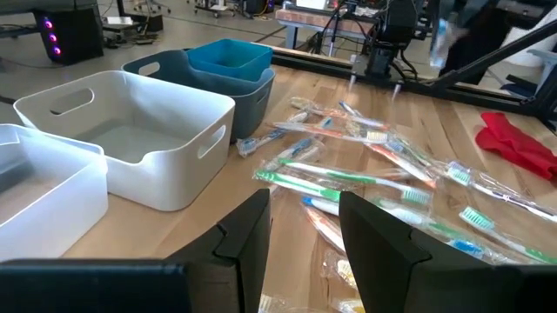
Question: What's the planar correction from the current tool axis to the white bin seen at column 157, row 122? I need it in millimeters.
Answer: To center the white bin seen at column 157, row 122 on the tool axis, the gripper moves 187 millimeters to the left and 32 millimeters down.

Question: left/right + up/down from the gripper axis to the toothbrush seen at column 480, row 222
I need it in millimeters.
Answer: You'd move 216 millimeters to the right and 119 millimeters down.

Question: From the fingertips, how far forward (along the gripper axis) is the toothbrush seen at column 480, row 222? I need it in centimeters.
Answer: About 17.7 centimeters along the axis.

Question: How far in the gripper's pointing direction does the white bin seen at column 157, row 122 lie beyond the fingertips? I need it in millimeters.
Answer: Approximately 300 millimeters.

